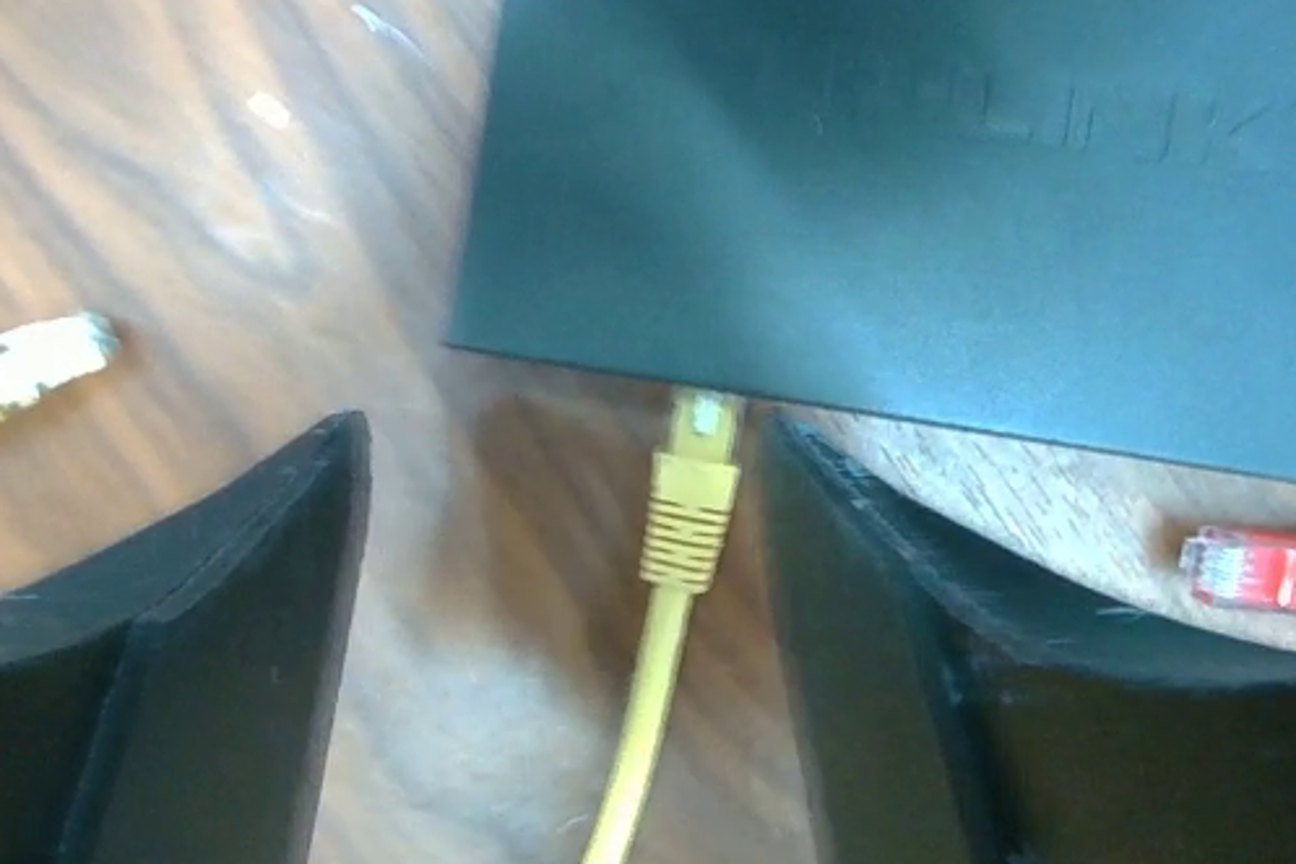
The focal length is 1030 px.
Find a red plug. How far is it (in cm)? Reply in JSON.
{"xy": [1279, 571], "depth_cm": 15.7}
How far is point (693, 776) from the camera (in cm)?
18.0
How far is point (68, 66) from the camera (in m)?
0.202
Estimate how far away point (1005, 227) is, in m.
0.153
